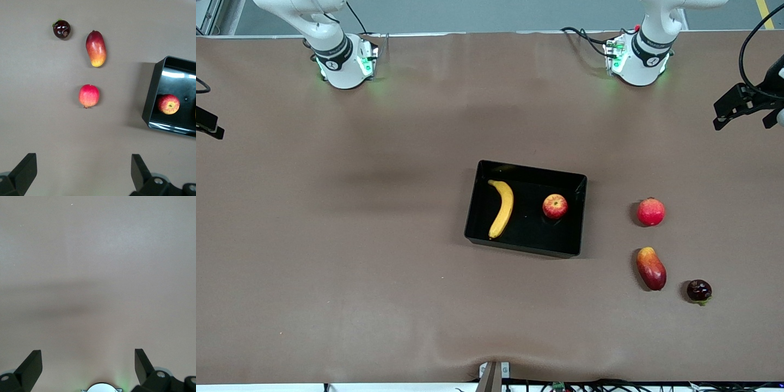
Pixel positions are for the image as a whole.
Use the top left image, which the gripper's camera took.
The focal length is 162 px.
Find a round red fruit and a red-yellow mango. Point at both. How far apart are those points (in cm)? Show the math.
Round red fruit: pixel (89, 95), depth ≈ 55.1 cm
Red-yellow mango: pixel (96, 48), depth ≈ 54.4 cm
Difference across the image ≈ 16.2 cm
Depth difference = 55.1 − 54.4 = 0.7 cm
Straight-line distance = √(difference across the image² + depth difference²) = √(16.2² + 0.7²) = 16.2 cm
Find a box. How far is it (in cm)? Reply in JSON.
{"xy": [151, 93], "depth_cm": 56.2}
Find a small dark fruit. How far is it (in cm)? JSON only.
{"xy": [61, 29], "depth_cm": 54.6}
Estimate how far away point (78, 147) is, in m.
0.65
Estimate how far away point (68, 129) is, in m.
0.64
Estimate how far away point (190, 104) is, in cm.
62.1
